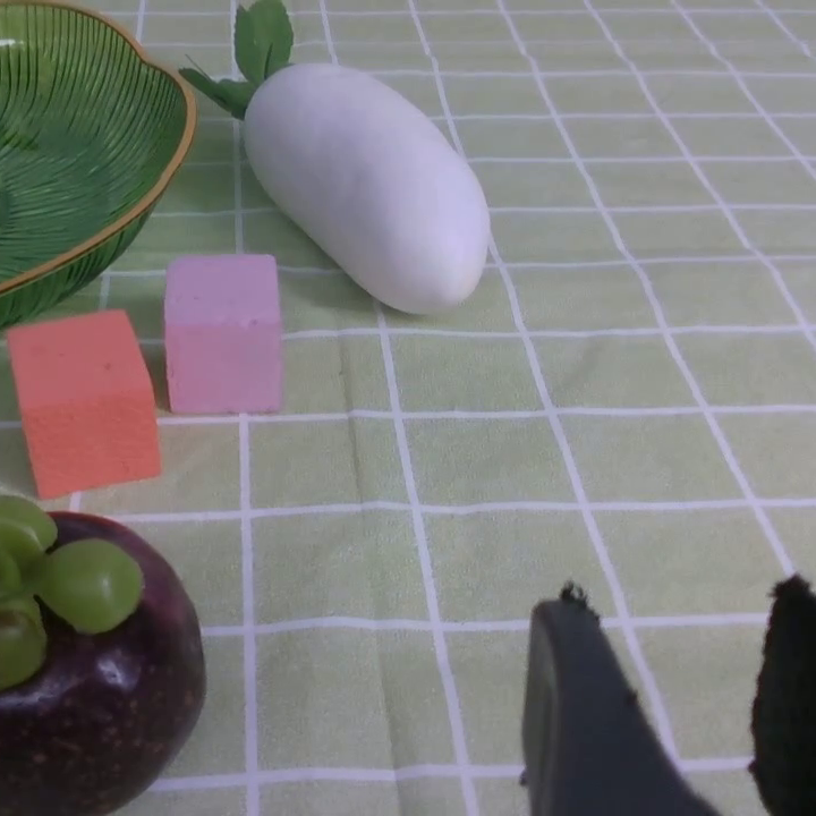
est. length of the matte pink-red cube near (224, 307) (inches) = 2
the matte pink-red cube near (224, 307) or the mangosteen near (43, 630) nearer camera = mangosteen
